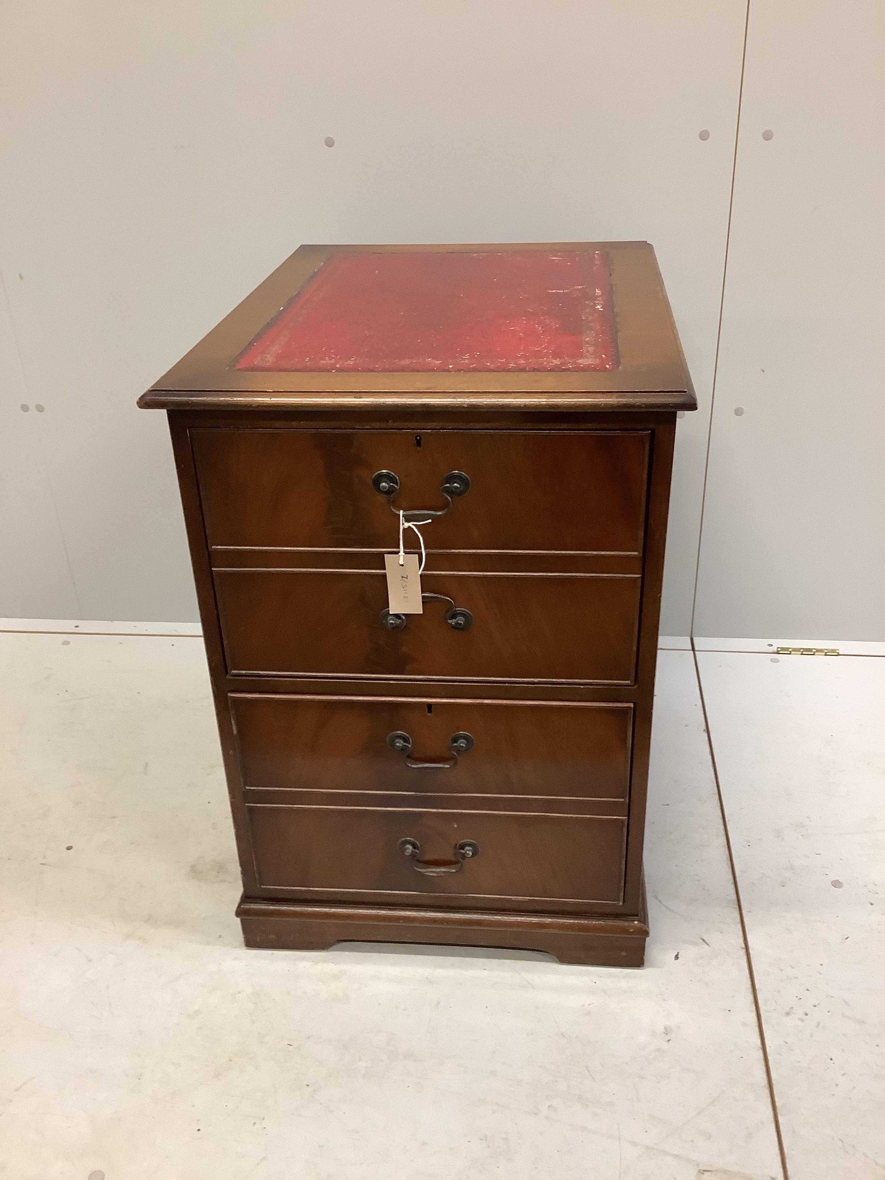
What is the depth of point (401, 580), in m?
1.19
